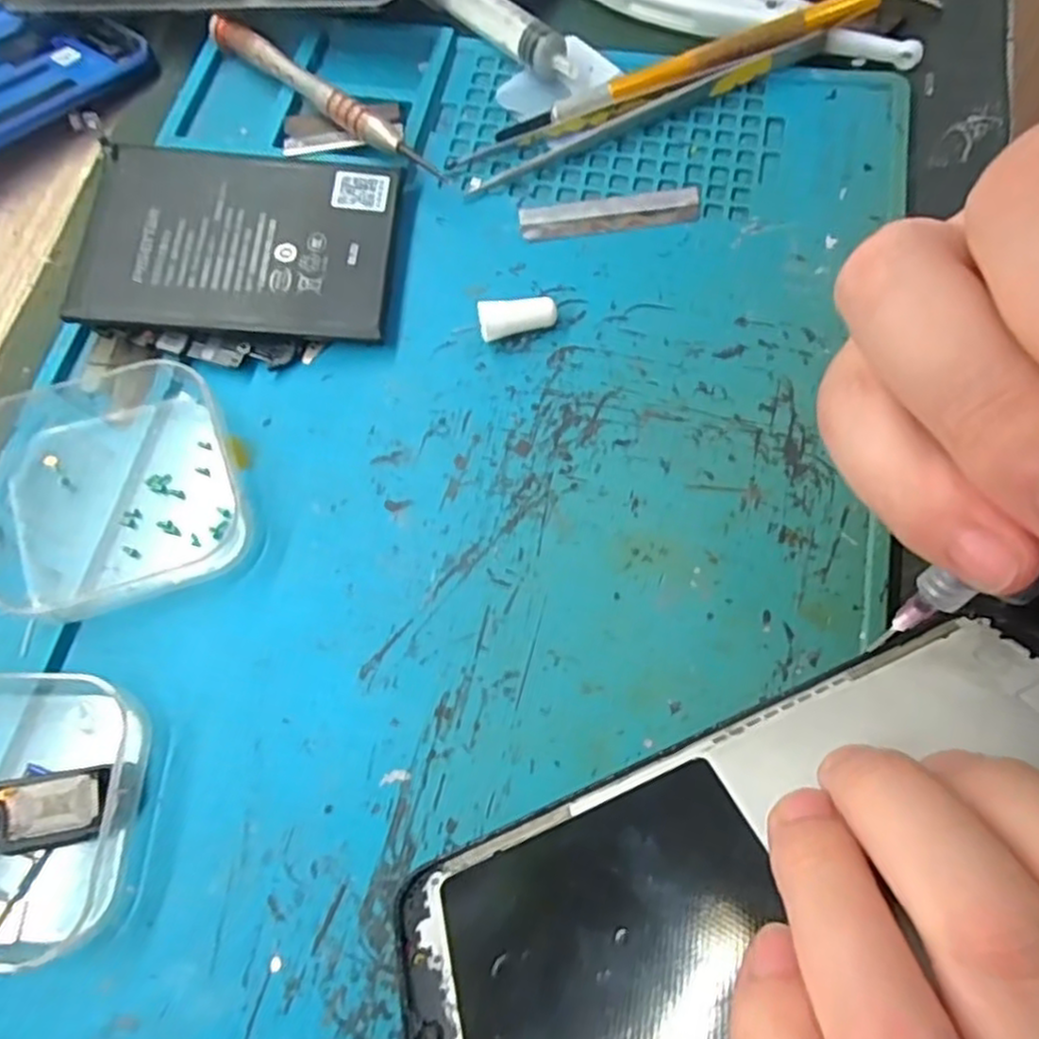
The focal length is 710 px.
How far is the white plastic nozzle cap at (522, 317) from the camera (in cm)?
21.2
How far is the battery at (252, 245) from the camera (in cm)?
21.5
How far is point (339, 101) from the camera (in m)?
0.233
